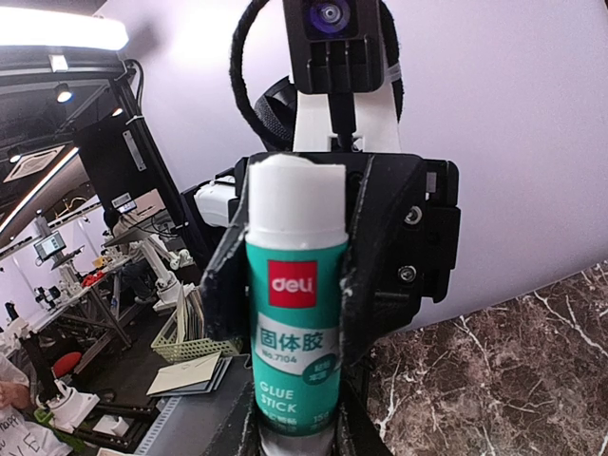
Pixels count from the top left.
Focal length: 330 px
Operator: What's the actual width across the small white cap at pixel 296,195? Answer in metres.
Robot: 0.019 m
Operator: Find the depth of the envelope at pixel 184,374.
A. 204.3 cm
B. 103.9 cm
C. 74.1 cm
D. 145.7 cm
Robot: C
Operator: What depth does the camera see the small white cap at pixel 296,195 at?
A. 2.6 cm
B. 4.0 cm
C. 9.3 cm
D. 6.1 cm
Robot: D
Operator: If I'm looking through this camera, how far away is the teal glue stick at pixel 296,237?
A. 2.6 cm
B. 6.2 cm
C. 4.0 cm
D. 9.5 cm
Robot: B
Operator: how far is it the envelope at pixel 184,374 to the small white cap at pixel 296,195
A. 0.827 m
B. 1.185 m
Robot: A
